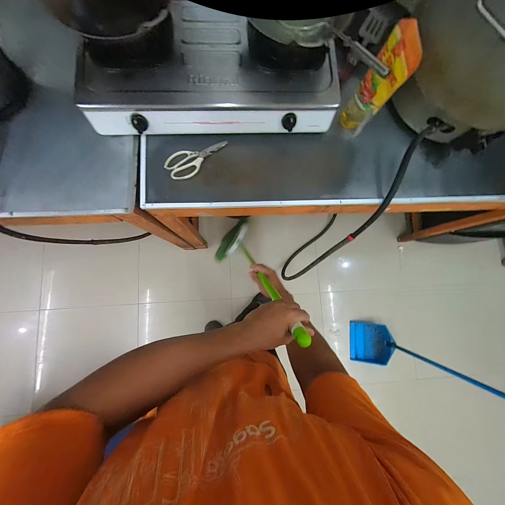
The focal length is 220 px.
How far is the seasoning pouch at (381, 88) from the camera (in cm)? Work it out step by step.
Edges: (417, 22), (348, 135)
Physical size ~ 35.4 cm
Size in pixels = sqrt((417 - 348)**2 + (135 - 22)**2) = 132 px
Depth = focal length * physical size / size in pixels = 220 * 35.4 / 132 = 59.0 cm
